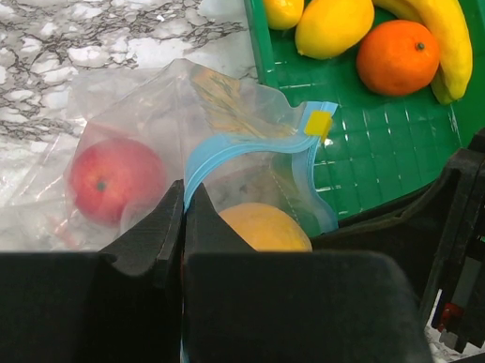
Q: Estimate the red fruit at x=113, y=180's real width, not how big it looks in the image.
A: Approx. 7.9 cm.
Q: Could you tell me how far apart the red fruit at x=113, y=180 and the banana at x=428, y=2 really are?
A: Approx. 33.8 cm.
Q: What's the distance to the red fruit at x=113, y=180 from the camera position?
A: Approx. 27.8 cm.
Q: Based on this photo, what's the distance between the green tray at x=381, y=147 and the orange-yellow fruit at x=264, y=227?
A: Approx. 24.4 cm.
